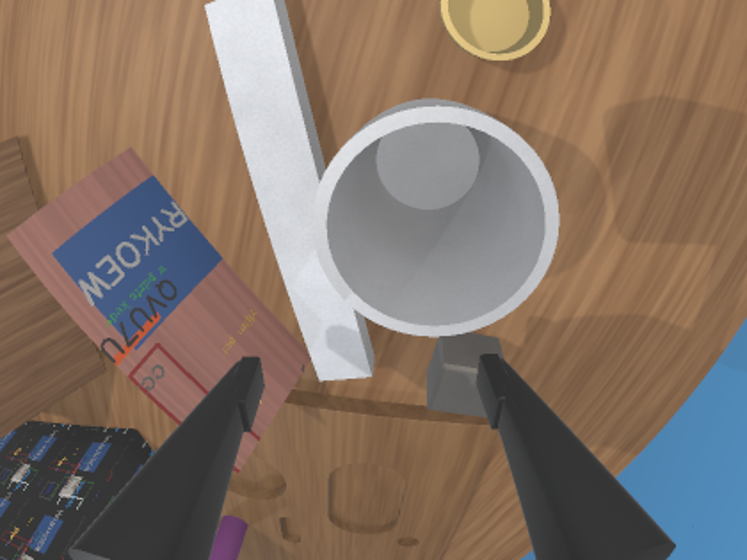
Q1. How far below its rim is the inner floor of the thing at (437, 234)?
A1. 2.4 inches

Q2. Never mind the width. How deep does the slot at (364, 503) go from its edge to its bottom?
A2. 0.2 inches

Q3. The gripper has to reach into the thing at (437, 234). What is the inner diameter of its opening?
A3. 1.7 inches

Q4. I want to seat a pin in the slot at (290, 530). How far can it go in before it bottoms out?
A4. 0.2 inches

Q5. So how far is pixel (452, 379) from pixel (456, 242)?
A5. 2.2 inches

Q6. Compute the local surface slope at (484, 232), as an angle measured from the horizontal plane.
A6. 85°

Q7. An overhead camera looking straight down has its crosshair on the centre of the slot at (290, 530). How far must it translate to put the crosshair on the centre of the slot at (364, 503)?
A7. 2.7 inches

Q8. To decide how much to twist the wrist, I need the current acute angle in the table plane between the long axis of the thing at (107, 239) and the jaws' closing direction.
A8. 54°

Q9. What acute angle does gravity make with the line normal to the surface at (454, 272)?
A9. 86°

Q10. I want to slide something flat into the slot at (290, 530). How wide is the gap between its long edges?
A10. 0.5 inches

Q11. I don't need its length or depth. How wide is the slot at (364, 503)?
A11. 1.6 inches

